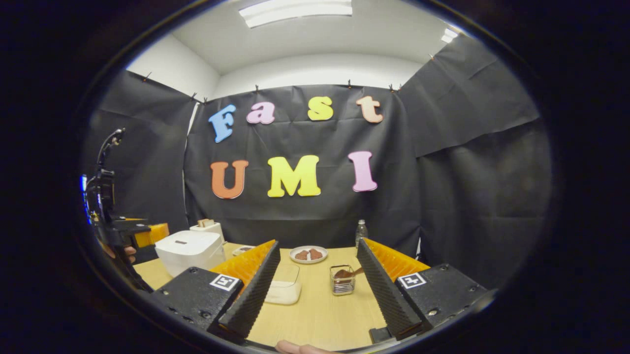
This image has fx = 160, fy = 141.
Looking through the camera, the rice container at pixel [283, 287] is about 39.3 cm away.
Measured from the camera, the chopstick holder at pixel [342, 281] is 39.2 cm away.
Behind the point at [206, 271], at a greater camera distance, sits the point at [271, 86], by 104.4 cm.
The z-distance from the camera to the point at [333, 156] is 106.6 cm.
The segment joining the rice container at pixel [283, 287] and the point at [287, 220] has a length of 61.4 cm.
